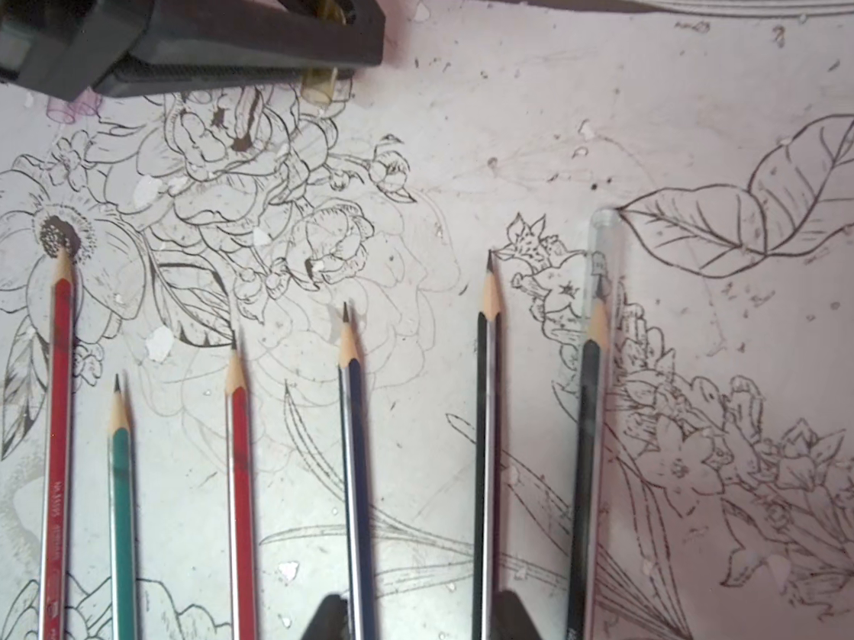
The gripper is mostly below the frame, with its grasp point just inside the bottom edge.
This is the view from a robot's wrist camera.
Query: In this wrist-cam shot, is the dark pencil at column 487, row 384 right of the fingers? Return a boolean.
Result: true
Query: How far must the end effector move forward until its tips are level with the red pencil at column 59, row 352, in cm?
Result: around 10.5 cm
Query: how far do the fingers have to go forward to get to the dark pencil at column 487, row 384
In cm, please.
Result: around 6.7 cm
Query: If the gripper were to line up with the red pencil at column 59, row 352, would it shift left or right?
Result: left
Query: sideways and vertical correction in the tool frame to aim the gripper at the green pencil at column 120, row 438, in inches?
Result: left by 4.1 in, down by 0.9 in
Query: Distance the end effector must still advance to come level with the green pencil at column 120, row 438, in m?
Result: around 0.082 m
